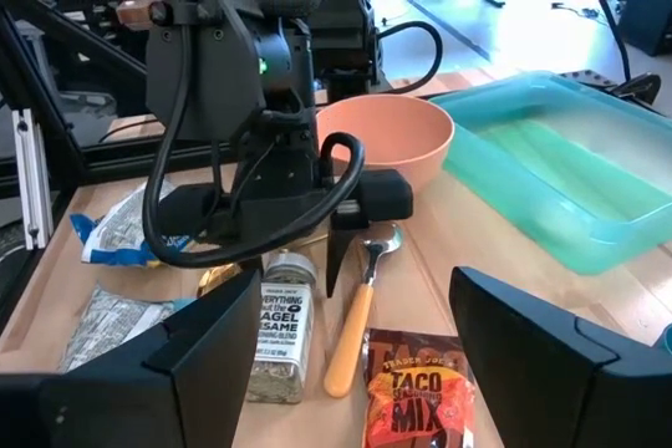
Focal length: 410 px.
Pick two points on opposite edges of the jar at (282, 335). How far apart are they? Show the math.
Actual size ≈ 11.3 cm
Edges: (274, 402), (294, 253)
Size in pixels = √((294 − 274)² + (402 − 253)²) = 150 px
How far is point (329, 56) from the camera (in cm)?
46.0
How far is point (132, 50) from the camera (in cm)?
141.8
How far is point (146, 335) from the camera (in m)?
0.069
